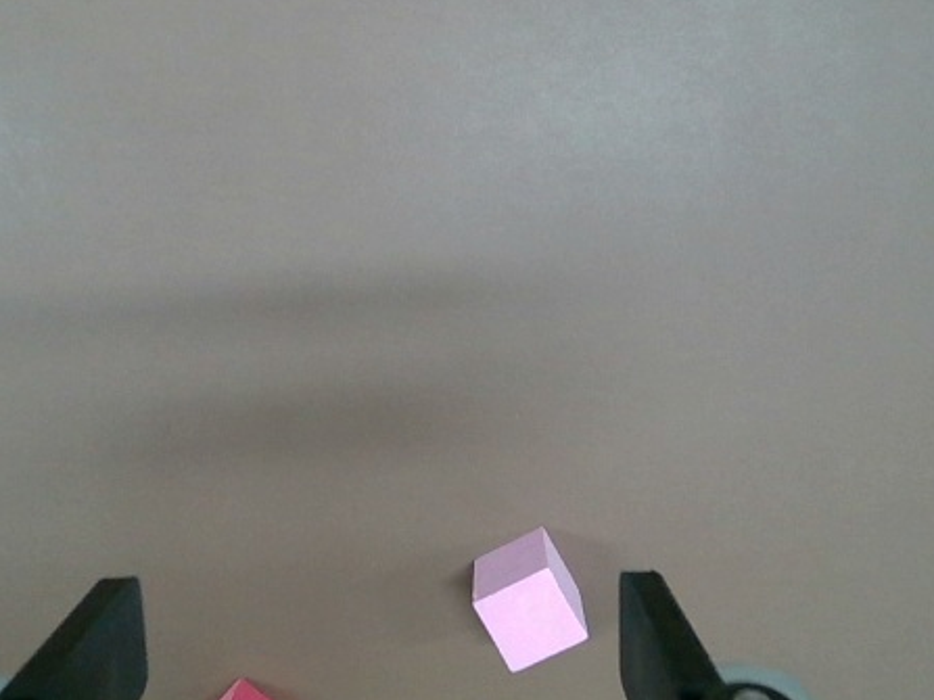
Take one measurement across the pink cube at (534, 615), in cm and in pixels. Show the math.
Real span ≈ 8.0 cm
Opposite edges: (501, 549), (555, 655)
Span in the image = sqrt((555 - 501)^2 + (655 - 549)^2) = 119 px
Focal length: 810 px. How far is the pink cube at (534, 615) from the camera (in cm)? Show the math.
Distance from the camera = focal length * real span / span in the image = 810 * 8.0 / 119 = 54.5 cm
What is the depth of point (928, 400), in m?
0.577
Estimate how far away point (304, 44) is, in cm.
56.8
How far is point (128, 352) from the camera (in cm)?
60.9
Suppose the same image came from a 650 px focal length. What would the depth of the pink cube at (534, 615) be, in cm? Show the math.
Distance from the camera = focal length * real span / span in the image = 650 * 8.0 / 119 = 43.7 cm
